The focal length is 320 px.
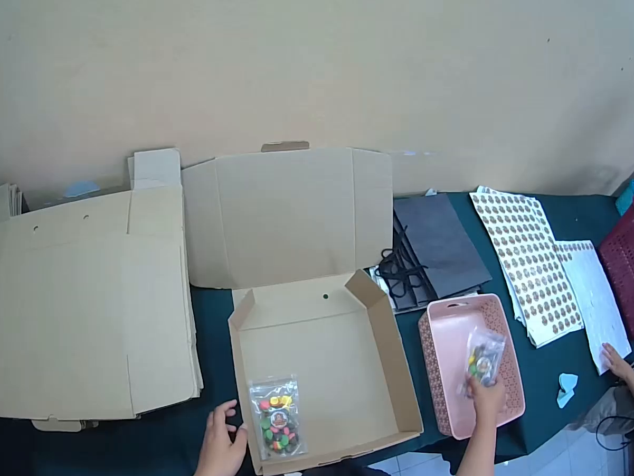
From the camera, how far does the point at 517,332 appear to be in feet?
2.422

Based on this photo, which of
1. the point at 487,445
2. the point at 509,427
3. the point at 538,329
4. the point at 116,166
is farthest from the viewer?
the point at 538,329

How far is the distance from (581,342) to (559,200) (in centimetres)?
66.3

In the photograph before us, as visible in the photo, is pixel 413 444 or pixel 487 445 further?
pixel 413 444

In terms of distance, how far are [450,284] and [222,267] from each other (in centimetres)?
55.6

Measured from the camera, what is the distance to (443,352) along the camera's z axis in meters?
0.706

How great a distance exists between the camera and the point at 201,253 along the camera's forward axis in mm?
687

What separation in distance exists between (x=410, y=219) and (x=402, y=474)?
45.51 inches

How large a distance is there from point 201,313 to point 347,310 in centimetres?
34.0

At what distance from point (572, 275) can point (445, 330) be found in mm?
655

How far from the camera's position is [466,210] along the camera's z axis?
3.056 feet

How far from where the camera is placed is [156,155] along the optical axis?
0.552m

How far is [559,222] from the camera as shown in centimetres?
104.4

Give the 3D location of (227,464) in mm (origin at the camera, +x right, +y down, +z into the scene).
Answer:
(-124, 318, 362)

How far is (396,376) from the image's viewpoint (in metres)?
0.611

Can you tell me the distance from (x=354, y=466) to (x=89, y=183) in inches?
31.19

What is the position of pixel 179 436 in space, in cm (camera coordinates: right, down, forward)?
(-26.3, 38.0, 50.0)

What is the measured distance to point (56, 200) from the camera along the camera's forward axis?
56.8cm

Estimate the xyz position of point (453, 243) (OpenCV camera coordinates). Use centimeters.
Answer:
(37.5, 0.8, 83.7)

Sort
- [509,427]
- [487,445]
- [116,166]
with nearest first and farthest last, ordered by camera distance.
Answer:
1. [487,445]
2. [116,166]
3. [509,427]

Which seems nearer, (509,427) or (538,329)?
(509,427)

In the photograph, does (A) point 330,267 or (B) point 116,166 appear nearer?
(B) point 116,166

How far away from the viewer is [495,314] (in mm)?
735
